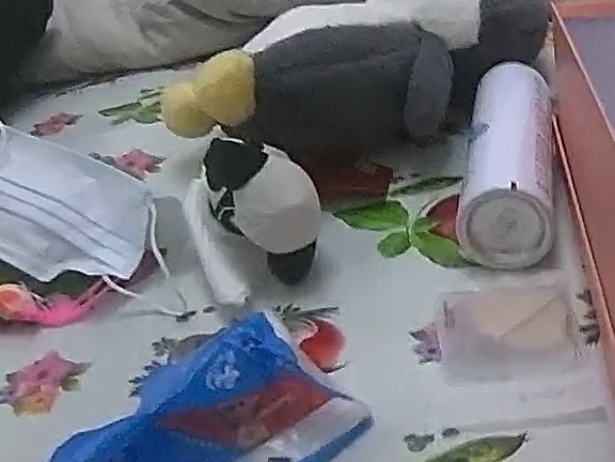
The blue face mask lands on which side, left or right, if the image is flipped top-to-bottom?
left
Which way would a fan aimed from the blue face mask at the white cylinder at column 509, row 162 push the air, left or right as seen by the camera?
right
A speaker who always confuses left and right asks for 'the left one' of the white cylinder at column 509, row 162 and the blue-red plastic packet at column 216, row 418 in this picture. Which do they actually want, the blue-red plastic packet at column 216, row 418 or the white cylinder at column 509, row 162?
the white cylinder
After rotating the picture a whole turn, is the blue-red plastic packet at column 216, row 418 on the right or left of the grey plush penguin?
left
